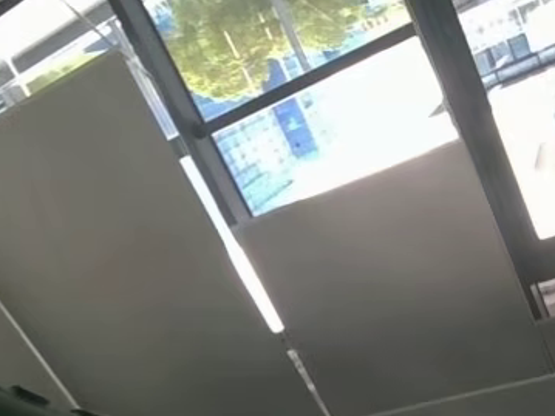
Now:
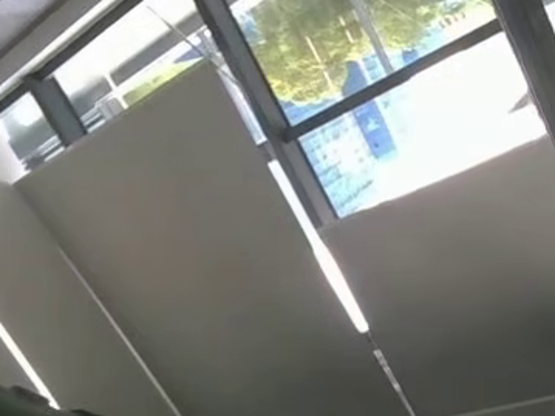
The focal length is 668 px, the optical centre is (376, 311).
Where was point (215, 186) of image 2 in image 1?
[126, 180]
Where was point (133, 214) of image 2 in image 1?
[37, 207]
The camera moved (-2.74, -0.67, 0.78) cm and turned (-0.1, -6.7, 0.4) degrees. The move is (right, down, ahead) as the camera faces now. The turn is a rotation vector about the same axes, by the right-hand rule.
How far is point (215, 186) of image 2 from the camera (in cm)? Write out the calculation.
Same point in image 1: (126, 180)
Lens distortion: small
With the camera's turn undone = (126, 180) rotated by (0.1, 6.7, -0.4) degrees = (211, 185)
Parallax in x = 211 - 215 = -4 px, too small to triangulate
Depth ≈ 366.6 cm
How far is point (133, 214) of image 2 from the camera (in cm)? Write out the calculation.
Same point in image 1: (37, 207)
Lens distortion: small
With the camera's turn undone = (37, 207) rotated by (0.1, 6.7, -0.4) degrees = (129, 213)
Parallax in x = 129 - 133 = -4 px, too small to triangulate
Depth ≈ 386.8 cm
